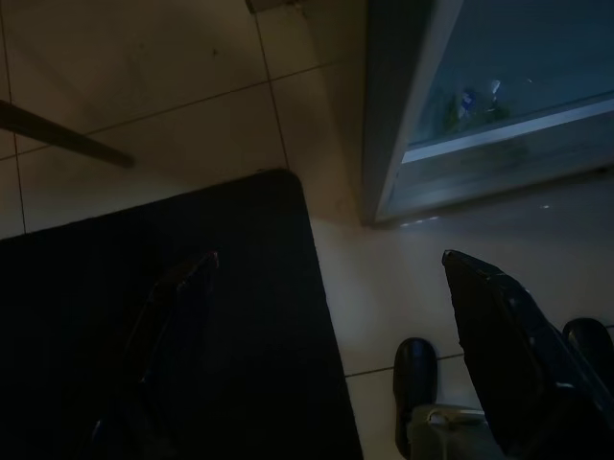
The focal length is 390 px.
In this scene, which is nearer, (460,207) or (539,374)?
(539,374)

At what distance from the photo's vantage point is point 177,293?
0.267ft

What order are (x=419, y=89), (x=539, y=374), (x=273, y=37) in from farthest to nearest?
(x=273, y=37) → (x=419, y=89) → (x=539, y=374)

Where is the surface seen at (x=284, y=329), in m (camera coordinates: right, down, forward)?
(-0.042, 0.174, 0.673)

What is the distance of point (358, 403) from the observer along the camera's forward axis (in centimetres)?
64.1

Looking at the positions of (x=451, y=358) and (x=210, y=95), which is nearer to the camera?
(x=451, y=358)

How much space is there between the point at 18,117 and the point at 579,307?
918 mm

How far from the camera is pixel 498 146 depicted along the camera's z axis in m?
0.428

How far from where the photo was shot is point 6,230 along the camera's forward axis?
2.638 feet

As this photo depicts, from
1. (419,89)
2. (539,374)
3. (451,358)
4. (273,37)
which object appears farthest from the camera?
(273,37)

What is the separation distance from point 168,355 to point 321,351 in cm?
61.5

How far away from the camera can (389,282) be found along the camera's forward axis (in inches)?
26.05

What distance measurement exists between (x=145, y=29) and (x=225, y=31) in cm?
19.4

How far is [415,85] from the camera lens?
0.615ft

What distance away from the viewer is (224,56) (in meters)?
0.799

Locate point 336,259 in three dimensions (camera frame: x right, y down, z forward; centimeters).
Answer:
(4.8, 5.2, 68.0)

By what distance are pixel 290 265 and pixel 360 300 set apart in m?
0.136

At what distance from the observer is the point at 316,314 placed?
0.670 m

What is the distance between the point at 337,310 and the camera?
0.666 meters

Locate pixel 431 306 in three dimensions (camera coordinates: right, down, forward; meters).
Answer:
(0.205, 0.129, 0.647)

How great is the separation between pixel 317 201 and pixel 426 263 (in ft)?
0.719

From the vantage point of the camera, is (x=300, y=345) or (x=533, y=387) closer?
(x=533, y=387)

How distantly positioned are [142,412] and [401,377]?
61.5 cm
